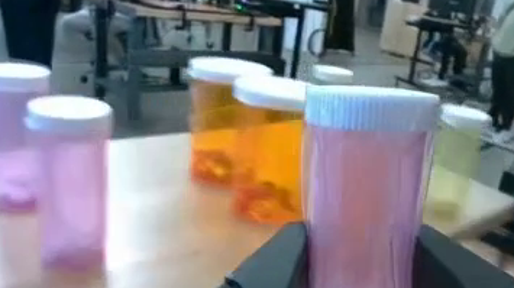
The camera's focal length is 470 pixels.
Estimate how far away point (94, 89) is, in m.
3.314
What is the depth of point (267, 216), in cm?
23.9
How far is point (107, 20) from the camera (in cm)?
310.9
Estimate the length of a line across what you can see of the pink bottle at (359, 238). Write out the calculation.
True span ≈ 2.2 cm
Endpoints: (308, 236), (414, 242)
Span in the image = sqrt((414 - 308)^2 + (242 - 236)^2) = 106 px
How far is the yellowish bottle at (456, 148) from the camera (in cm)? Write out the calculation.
True span ≈ 6.6 cm
Endpoints: (441, 218), (466, 108)
Span in the image = sqrt((466 - 441)^2 + (218 - 108)^2) = 113 px
Depth = focal length * true span / span in the image = 470 * 6.6 / 113 = 27.5 cm
